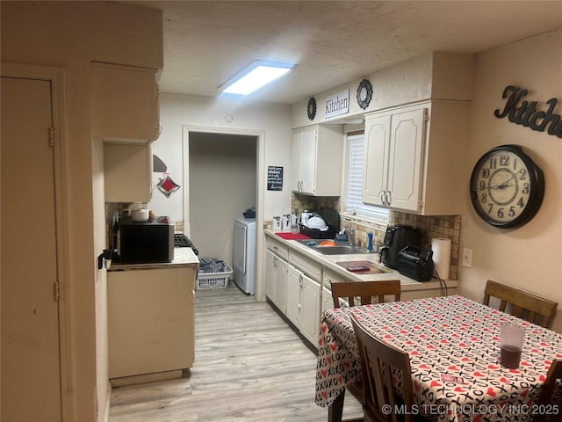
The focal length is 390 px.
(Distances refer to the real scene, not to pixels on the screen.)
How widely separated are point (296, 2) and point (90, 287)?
5.88ft

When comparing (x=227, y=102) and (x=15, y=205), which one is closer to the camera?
(x=15, y=205)

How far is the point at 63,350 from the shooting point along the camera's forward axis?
2.04 metres

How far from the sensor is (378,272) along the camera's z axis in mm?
2973

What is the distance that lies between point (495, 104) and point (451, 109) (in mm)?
269

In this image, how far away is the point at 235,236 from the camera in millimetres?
5645

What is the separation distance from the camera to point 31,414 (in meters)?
2.04

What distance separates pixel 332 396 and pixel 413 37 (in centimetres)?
215

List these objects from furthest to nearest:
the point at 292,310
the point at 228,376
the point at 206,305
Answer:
the point at 206,305 → the point at 292,310 → the point at 228,376

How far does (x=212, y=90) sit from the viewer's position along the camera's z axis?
4.11 m

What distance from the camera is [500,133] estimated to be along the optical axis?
2510 mm

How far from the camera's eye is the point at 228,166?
18.8 ft

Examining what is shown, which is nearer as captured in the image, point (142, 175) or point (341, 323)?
point (341, 323)

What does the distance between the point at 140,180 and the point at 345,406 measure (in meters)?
2.16

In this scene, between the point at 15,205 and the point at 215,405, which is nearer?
the point at 15,205

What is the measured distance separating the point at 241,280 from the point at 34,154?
3.73 metres

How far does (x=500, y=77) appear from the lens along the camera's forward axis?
8.23ft

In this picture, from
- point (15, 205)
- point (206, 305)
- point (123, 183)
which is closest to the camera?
point (15, 205)

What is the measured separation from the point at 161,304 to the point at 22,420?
1.11 metres

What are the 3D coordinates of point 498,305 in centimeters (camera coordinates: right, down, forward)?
(141, 61, 255)

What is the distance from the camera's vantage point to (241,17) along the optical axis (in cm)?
214

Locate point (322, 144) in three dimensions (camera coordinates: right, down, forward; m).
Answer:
(0.46, -0.72, 4.28)

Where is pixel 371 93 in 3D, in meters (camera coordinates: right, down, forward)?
(0.76, -0.97, 3.26)
